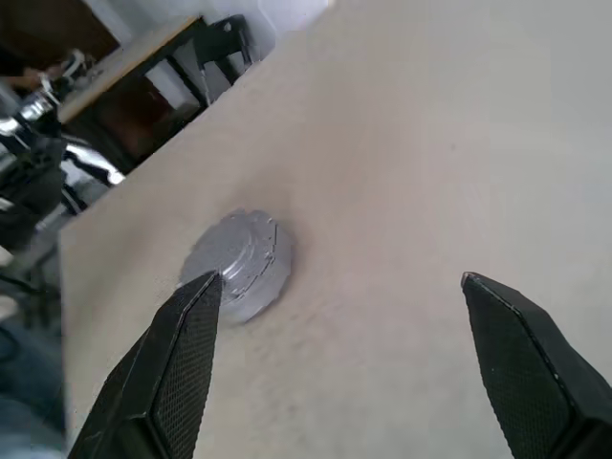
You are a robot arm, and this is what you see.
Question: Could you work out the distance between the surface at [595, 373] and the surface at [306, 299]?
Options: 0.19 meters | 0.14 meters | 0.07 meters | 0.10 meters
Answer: 0.19 meters

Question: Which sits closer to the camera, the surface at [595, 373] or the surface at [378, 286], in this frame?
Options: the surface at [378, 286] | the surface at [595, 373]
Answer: the surface at [595, 373]

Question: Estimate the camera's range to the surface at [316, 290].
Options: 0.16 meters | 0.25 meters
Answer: 0.25 meters

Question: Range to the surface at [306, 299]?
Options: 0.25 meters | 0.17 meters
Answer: 0.25 meters

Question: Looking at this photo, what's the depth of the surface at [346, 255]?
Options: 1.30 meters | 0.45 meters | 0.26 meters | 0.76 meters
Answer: 0.26 meters

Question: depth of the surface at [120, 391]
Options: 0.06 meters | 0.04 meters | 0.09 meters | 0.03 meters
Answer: 0.06 meters

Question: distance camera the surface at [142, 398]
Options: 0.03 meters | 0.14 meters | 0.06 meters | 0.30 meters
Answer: 0.06 meters

